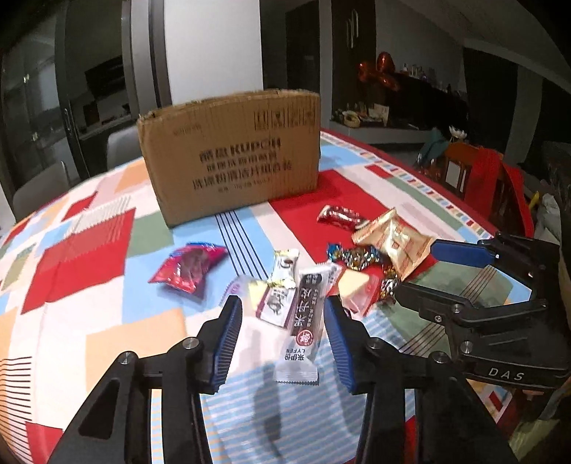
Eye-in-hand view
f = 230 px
### At what distance from the camera does the point at x=449, y=153 appear?
From the lens, the point at x=449, y=153 is about 20.3 inches away.

### At what distance from the camera does the point at x=128, y=159 appear?
From the lens, the point at x=128, y=159 is about 23.8 inches away.

### At what distance from the camera does the point at x=308, y=249 appear?
From the lens, the point at x=308, y=249 is about 9.9 inches away.

### At what distance from the camera does the point at x=191, y=220 appear?
From the lens, the point at x=191, y=220 is about 11.6 inches away.

### At what distance from the camera does the point at x=333, y=215 appear?
From the lens, the point at x=333, y=215 is about 10.9 inches away.

### At what distance from the camera does the point at x=112, y=182 appear?
From the lens, the point at x=112, y=182 is about 18.1 inches away.

### Say whether the point at x=214, y=313 is located less than 5 inches from the camera that shot this. Answer yes or no.
No.

